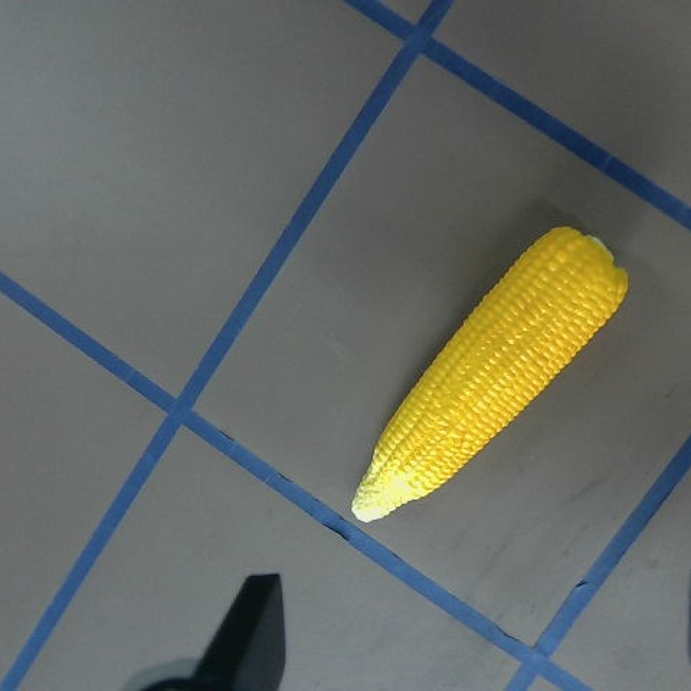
left or right the corn located at (563, 288)	right
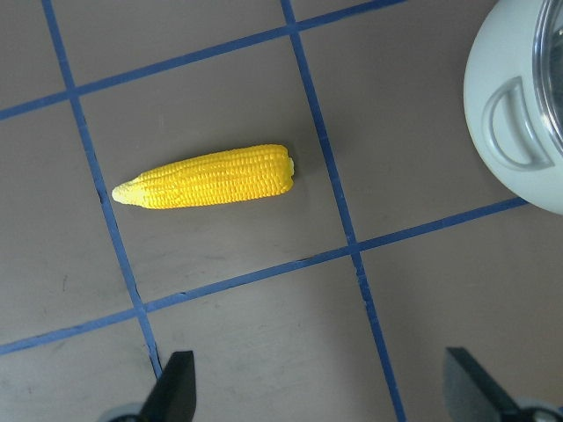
left or right the corn located at (252, 171)	left
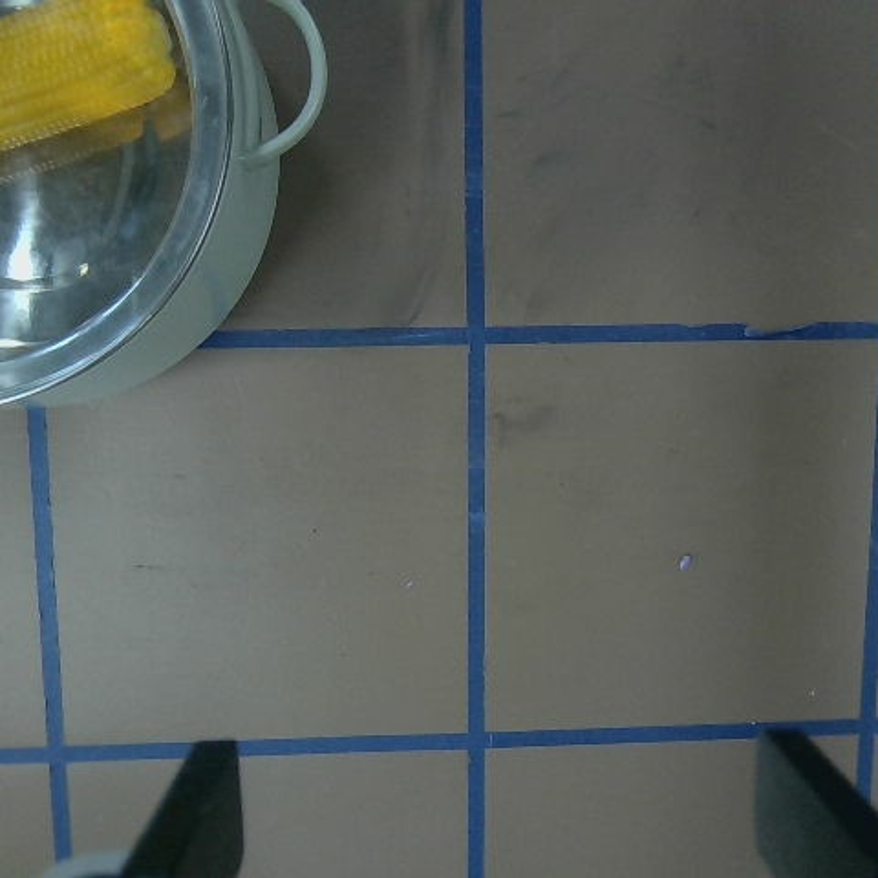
left or right the corn located at (61, 64)	left
